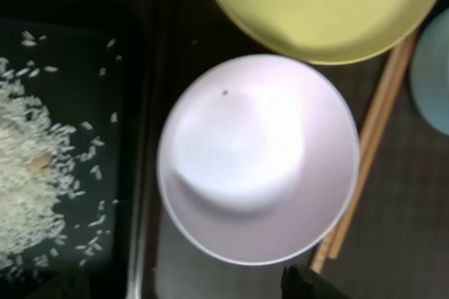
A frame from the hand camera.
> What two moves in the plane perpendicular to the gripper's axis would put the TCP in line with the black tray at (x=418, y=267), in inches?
right 7.5 and down 5.0
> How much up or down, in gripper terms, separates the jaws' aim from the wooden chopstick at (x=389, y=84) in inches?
up 0.4
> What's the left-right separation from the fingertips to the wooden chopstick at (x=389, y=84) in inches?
right 6.0
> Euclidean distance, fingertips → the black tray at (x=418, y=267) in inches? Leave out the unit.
10.6
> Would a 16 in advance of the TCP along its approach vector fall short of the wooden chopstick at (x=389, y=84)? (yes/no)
No
